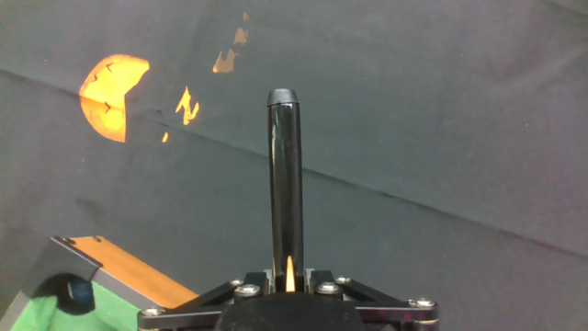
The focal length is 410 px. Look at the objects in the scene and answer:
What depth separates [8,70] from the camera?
1.211ft

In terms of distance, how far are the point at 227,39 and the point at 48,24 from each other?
162mm

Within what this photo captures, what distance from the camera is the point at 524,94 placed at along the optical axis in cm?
37.4

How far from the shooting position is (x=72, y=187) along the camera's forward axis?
35.7 cm

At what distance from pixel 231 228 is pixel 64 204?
14.4 centimetres

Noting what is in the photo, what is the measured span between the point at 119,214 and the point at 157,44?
154 millimetres

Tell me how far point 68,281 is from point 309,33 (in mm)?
280

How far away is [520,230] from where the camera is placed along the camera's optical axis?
35.8 centimetres

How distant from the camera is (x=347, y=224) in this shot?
0.357 m

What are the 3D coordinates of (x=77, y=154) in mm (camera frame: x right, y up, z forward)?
(-190, 6, 361)

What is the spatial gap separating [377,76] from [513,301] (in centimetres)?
22.4

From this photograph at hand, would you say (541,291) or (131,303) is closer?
(131,303)

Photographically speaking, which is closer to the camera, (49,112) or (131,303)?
(131,303)

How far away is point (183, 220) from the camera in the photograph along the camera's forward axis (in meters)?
0.355

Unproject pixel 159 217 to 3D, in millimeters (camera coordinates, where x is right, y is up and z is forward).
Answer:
(-118, -47, 355)

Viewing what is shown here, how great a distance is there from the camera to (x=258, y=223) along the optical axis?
1.168 feet

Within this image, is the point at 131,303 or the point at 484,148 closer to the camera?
the point at 131,303

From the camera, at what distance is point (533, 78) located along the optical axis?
377mm

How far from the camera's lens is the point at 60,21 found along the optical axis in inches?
14.81

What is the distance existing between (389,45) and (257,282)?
0.297 m

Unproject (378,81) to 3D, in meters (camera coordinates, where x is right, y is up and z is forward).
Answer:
(0.073, 0.073, 0.374)
